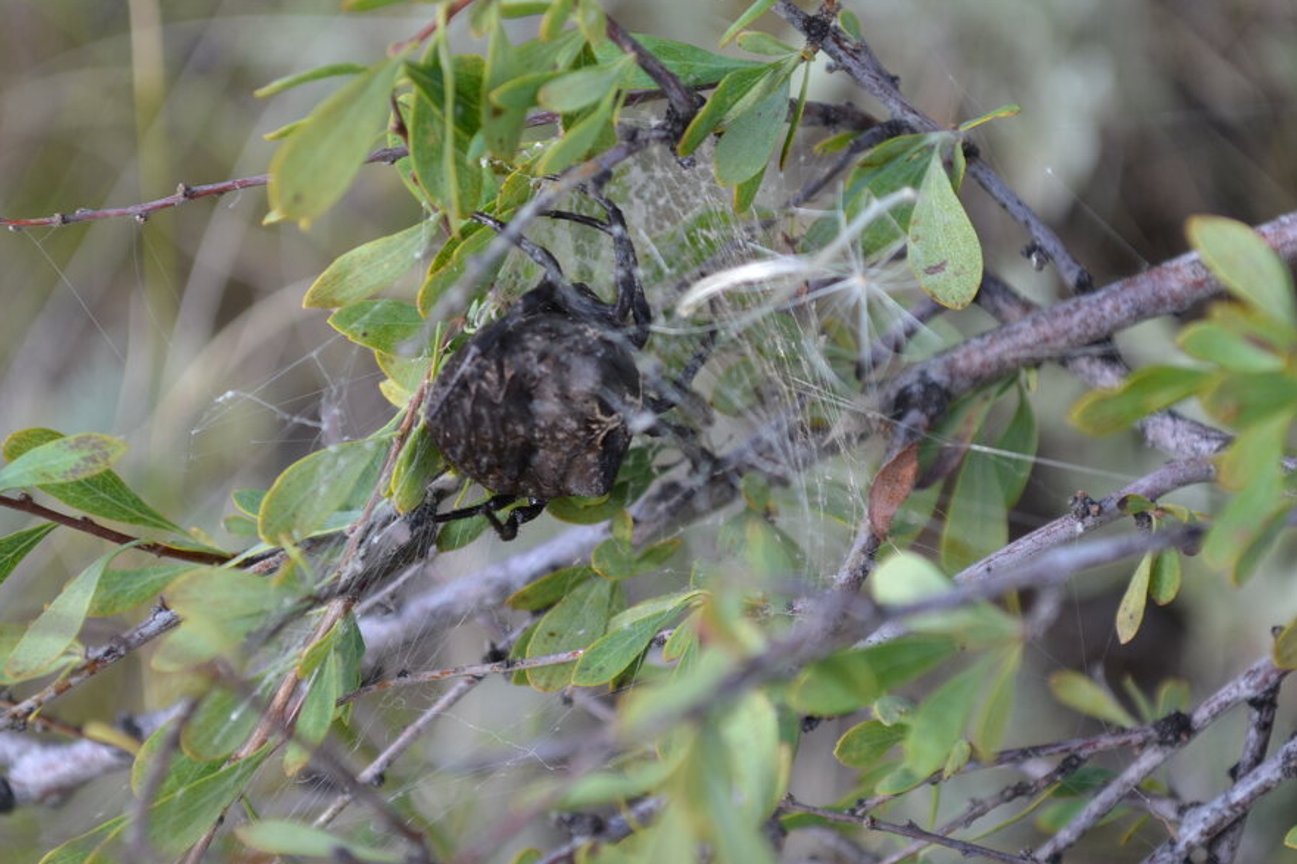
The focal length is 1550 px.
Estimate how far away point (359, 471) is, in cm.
14.0
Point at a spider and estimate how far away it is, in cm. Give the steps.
Location: (548, 386)
Opposite edges: (488, 515), (622, 212)
Span in pixels = sqrt((622 - 488)^2 + (515 - 212)^2) = 331 px
Physical span: about 2.9 cm
Distance from the camera = focal length * physical span / span in pixels = 1550 * 2.9 / 331 = 13.6 cm
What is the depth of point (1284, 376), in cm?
9.9
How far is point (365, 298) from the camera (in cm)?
14.1
